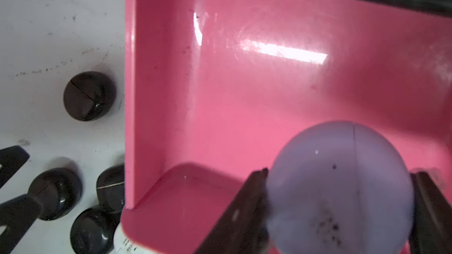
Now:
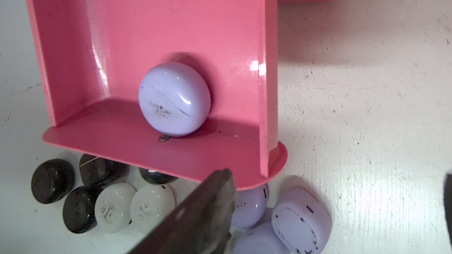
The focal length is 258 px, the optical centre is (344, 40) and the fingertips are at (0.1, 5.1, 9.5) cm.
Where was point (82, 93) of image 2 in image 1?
[162, 160]
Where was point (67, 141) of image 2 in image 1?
[144, 229]
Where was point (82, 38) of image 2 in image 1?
[173, 97]
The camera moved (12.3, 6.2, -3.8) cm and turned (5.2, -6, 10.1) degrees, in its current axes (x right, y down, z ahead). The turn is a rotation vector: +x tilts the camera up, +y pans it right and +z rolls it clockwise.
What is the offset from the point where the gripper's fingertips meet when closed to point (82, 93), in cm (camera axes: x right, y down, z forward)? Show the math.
In image 1: (162, 160)
Lens distortion: small
Without the rotation = (162, 160) rotated by (-5.2, 6, -10.1) degrees = (217, 209)
Disparity in x = 217 - 82 = 135 px
Pixels from centre = 217 - 344 = -127 px
Depth = (focal length · move right - pixels from centre · move ahead) / disparity = (258 · 12.3 - (-127) · (-3.8)) / 135 = (3173.4 - 482.6) / 135 = 2690.8 / 135 = 19.9 cm
Right of the camera ≈ -20.3 cm
Down from the camera ≈ 3.9 cm
Offset = (right, down, depth) - fingertips = (-20.3, 3.9, 19.9) - (0.1, 5.1, 9.5) = (-20.4, -1.2, 10.4) cm
If I closed now, would that point be between the fingertips? no
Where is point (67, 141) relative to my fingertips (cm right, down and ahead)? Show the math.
In image 1: (144, 229)
Lens distortion: small
Without the rotation = (144, 229) rotated by (-5.2, 6, -10.1) degrees = (208, 284)
Disparity in y = 284 - 141 = 143 px
Pixels from centre = 284 - 40 = 244 px
Depth = (focal length · move down - pixels from centre · move ahead) / disparity = (258 · 6.2 - 244 · (-3.8)) / 143 = (1599.6 - (-927.2)) / 143 = 2526.8 / 143 = 17.7 cm
Right of the camera ≈ -19.1 cm
Down from the camera ≈ 6.5 cm
Offset = (right, down, depth) - fingertips = (-19.1, 6.5, 17.7) - (0.1, 5.1, 9.5) = (-19.2, 1.4, 8.2) cm
If I closed now, would that point be between the fingertips? no
